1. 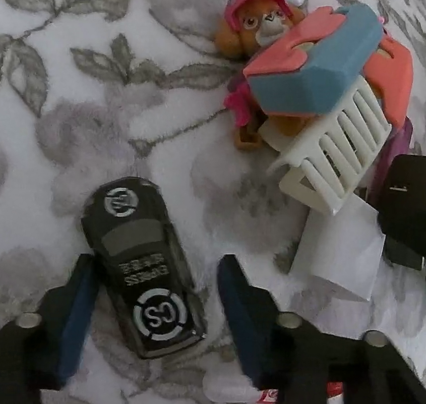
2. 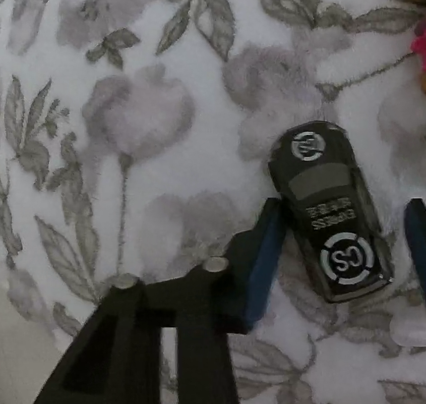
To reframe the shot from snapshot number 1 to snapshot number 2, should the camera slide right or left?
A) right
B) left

B)

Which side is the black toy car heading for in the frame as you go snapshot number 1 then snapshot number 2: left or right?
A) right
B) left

A)

